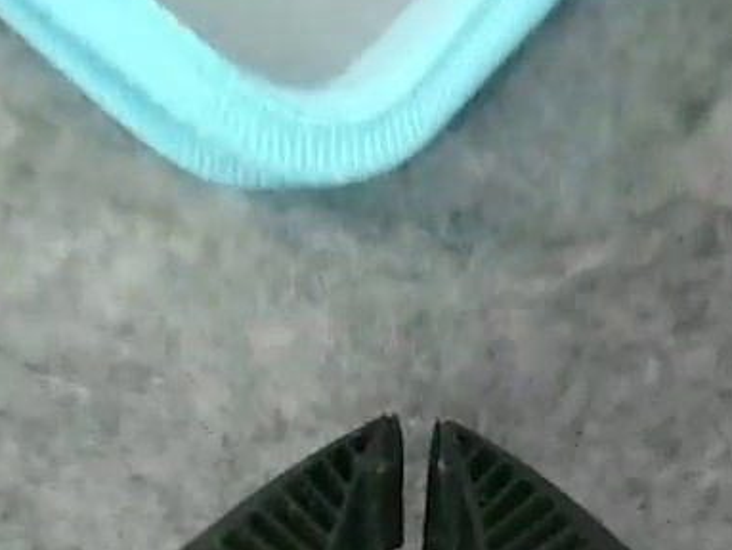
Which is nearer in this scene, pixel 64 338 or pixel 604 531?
pixel 604 531

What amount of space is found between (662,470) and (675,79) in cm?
6.7

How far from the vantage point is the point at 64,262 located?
0.463 ft

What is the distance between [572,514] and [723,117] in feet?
0.252

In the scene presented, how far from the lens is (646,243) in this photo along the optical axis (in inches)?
5.58

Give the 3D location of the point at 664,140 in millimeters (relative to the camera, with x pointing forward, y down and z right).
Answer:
(143, -23, 50)

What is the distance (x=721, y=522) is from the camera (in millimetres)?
140

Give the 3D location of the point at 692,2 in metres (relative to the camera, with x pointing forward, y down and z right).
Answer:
(0.144, -0.047, 0.056)

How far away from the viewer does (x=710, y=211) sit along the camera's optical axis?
0.142 meters

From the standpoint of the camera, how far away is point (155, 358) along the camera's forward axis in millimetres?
141

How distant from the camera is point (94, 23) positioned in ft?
0.380

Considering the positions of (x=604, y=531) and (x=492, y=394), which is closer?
(x=604, y=531)

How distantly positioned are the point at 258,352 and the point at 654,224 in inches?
2.72

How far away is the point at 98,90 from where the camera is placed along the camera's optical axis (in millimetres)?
131

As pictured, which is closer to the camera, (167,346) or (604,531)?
(604,531)

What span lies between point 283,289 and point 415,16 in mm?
48

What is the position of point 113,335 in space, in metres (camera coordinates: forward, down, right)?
(0.141, 0.010, -0.039)

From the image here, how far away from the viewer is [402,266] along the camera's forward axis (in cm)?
14.1

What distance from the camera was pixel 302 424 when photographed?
0.141m

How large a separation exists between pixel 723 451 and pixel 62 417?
10.8cm
